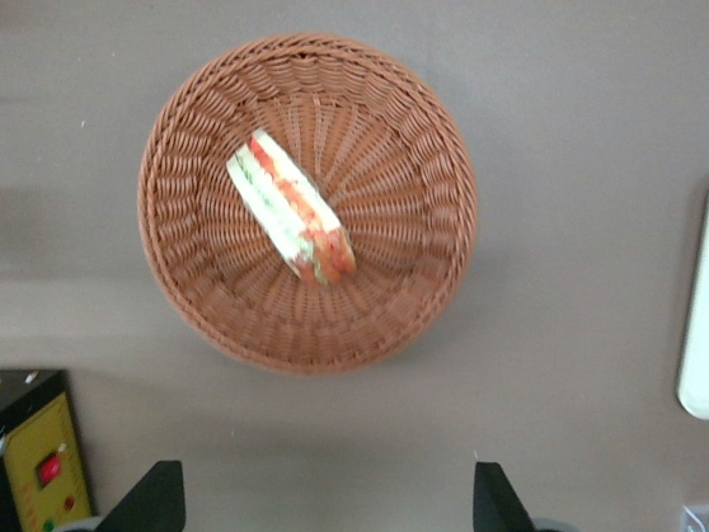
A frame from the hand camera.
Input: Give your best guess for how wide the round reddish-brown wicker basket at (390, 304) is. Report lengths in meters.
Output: 0.292 meters.
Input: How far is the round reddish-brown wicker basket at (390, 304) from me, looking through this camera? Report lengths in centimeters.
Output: 48.4 centimeters.
